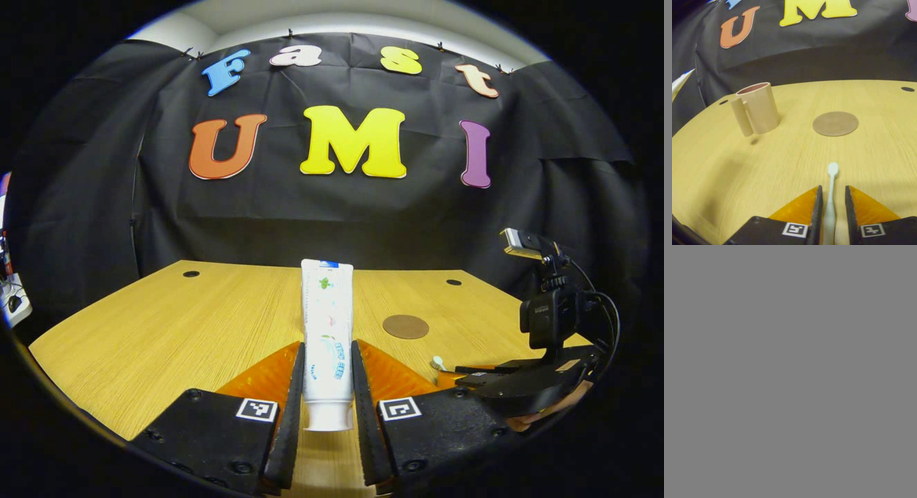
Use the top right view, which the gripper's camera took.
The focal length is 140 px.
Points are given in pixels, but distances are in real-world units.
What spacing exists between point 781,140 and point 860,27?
0.575 meters

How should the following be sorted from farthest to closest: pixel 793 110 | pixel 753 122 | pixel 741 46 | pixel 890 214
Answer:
1. pixel 741 46
2. pixel 793 110
3. pixel 753 122
4. pixel 890 214

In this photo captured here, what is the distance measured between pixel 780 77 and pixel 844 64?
1.053 ft

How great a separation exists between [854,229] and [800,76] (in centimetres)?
66.4

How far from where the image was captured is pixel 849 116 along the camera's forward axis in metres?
0.286

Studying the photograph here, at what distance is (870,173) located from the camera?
0.151m

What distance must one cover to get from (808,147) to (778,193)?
102 mm

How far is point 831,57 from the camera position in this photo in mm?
528

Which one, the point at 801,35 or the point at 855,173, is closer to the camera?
the point at 855,173

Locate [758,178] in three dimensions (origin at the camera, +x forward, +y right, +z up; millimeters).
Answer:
(194, -62, -96)

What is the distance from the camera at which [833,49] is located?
0.502 m

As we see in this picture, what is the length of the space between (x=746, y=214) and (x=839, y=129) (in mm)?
236

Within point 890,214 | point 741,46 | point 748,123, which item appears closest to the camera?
point 890,214

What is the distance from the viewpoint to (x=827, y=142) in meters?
0.230

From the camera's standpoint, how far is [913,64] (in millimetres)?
381

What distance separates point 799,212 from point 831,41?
25.03 inches

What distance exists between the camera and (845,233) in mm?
93

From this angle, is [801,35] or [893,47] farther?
[801,35]

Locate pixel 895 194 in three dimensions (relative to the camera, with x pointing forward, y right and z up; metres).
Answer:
(0.109, 0.115, -0.102)

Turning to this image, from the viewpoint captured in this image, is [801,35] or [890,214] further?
[801,35]

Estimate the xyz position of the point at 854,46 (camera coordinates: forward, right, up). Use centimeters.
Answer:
(45.9, 22.2, 37.4)

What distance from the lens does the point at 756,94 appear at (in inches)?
10.23

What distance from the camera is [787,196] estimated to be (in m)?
0.156
